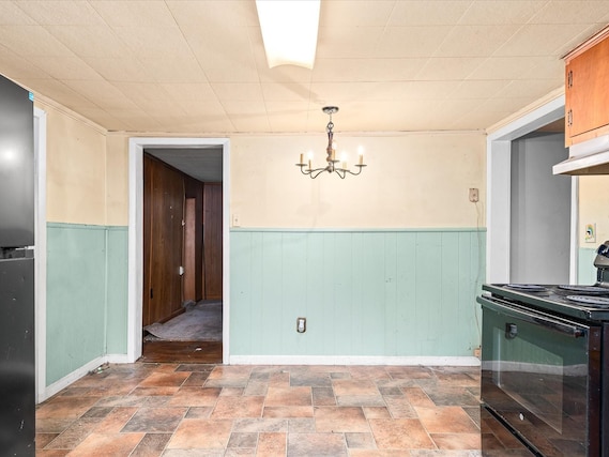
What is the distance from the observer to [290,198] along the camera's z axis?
3.59 m

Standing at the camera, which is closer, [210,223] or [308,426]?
[308,426]

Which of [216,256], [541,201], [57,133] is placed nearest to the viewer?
[57,133]

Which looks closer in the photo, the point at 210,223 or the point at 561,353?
the point at 561,353

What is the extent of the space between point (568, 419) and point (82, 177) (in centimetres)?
349

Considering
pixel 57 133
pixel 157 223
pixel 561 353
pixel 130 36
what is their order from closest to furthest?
pixel 561 353
pixel 130 36
pixel 57 133
pixel 157 223

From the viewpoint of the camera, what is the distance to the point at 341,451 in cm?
210

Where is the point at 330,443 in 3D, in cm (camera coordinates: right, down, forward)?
(14, 119, 217)

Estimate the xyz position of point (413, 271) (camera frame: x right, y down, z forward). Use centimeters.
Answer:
(99, 39, 356)

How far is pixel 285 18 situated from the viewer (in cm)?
158

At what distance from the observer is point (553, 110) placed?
2571 millimetres

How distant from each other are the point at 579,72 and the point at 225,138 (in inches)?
105

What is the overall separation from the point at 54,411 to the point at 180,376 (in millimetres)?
901

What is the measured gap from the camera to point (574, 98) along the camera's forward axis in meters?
1.97

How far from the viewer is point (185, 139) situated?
3646mm

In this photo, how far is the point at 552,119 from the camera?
8.87 feet

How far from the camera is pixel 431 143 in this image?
356 cm

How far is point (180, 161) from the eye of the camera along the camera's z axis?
514 centimetres

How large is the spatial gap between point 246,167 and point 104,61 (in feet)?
5.24

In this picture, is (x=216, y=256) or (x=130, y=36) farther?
(x=216, y=256)

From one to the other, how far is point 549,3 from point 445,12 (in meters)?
0.41

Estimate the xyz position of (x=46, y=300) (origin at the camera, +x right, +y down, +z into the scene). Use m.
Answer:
(-1.80, 0.50, 2.75)

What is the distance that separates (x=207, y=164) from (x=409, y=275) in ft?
10.6
